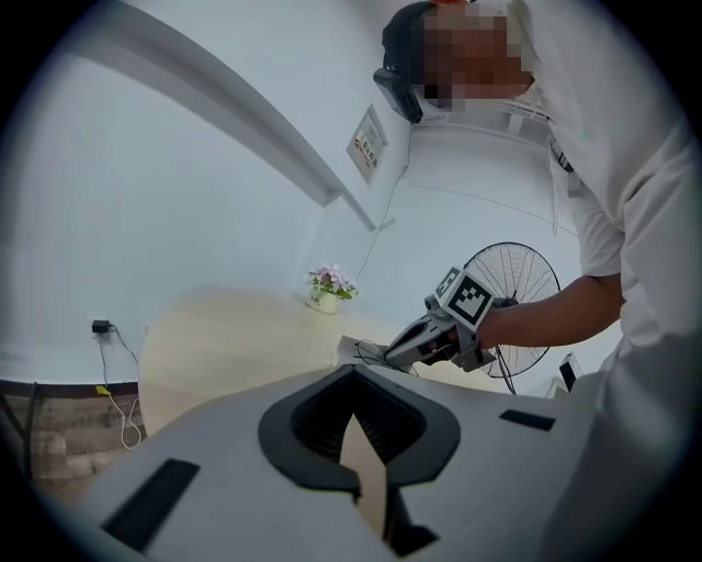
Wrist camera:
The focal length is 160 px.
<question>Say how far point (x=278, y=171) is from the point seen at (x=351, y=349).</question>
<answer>Around 98.2 centimeters.</answer>
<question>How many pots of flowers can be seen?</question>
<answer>There is one pot of flowers.</answer>
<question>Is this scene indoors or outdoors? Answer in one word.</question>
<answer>Indoors</answer>
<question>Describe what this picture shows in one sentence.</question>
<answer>A person in a white top and dark headgear holds a gripper device with black-and-white square markers over a pale table, with a small pot of flowers and a round fan nearby.</answer>
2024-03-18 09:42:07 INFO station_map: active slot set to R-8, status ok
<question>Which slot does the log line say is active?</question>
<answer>The active slot is R-8.</answer>
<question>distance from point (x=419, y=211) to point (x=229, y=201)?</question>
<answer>They're about 167.0 centimeters apart.</answer>
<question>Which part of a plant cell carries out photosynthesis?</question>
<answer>The chloroplast</answer>
